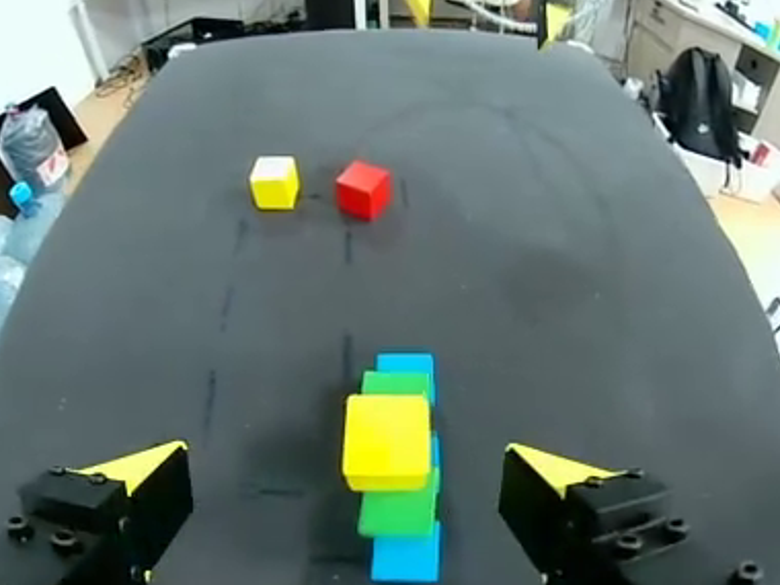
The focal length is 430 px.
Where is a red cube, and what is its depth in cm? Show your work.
Pixel: (362, 185)
Edges: (364, 163), (364, 218)
Span in pixels = 218 - 163 = 55 px
Physical span ≈ 4.3 cm
Depth = focal length × physical span / span in pixels = 430 × 4.3 / 55 = 33.6 cm
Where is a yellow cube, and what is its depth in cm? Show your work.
Pixel: (386, 436)
Edges: (343, 443), (430, 443)
Span in pixels = 430 - 343 = 87 px
Physical span ≈ 3.0 cm
Depth = focal length × physical span / span in pixels = 430 × 3.0 / 87 = 14.8 cm
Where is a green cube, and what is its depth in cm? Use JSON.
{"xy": [391, 514], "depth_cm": 15.6}
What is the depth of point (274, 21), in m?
2.53
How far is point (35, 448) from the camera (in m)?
0.23
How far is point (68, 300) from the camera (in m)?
0.31
